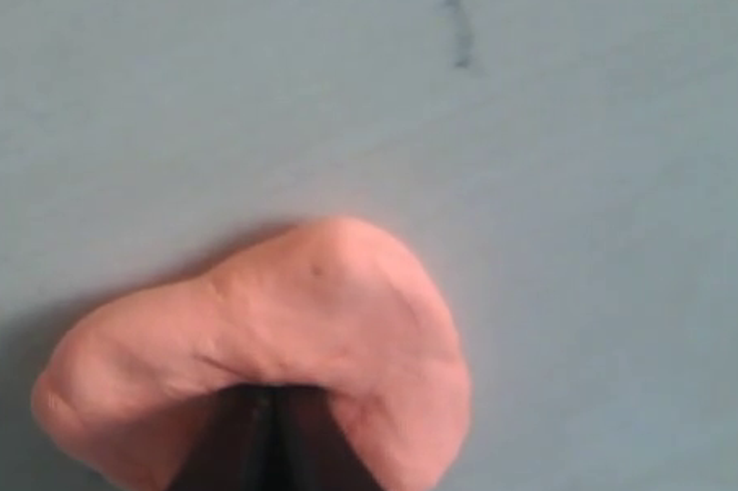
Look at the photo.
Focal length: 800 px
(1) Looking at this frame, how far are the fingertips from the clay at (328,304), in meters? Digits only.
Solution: 0.025
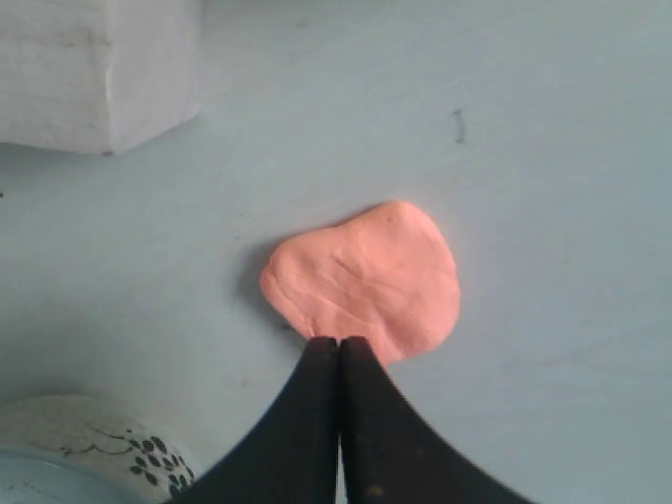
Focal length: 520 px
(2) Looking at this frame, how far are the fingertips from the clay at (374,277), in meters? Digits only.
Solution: 0.052
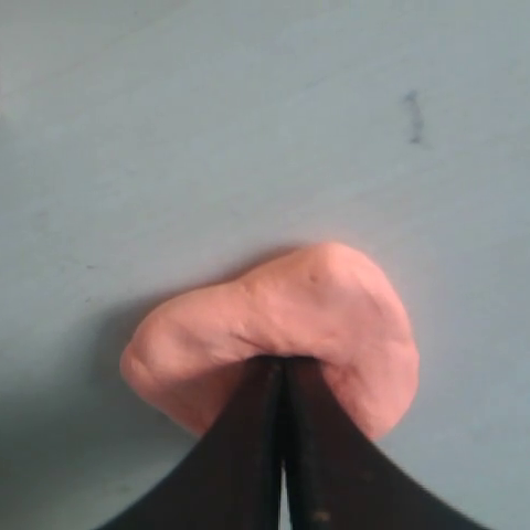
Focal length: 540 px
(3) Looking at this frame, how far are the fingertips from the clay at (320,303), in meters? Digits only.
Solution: 0.024
